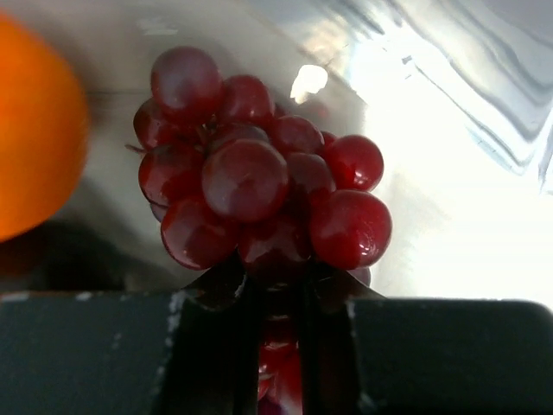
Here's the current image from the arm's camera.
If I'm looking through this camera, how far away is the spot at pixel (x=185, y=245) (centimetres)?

10

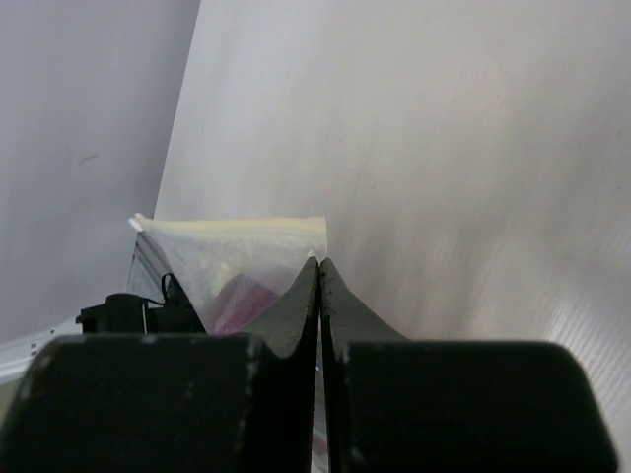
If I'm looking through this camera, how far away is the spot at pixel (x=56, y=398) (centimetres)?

3

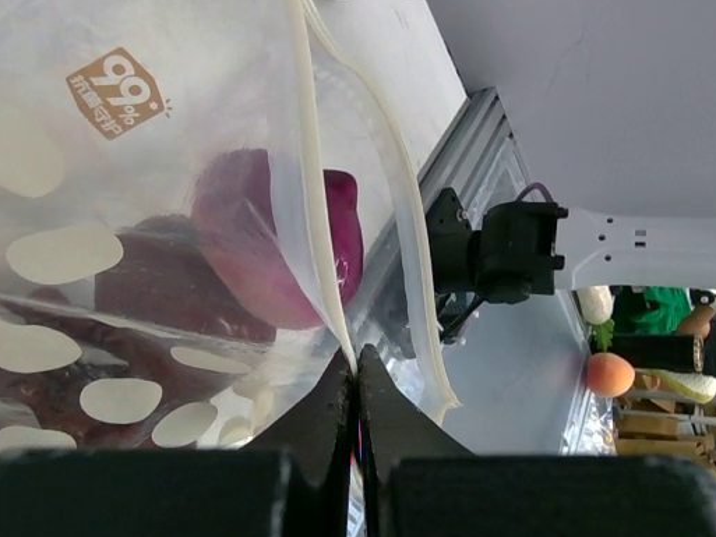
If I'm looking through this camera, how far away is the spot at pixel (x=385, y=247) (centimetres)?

53

